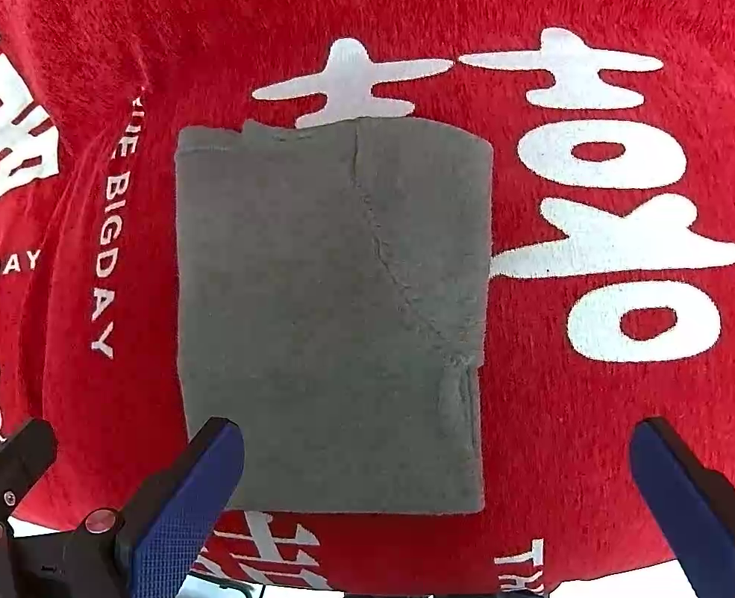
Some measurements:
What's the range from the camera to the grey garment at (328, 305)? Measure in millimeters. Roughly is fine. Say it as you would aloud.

two hundred seventy-seven millimetres

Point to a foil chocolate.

not in the image

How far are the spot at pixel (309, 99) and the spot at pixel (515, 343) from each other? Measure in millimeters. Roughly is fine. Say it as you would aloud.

two hundred sixty-two millimetres

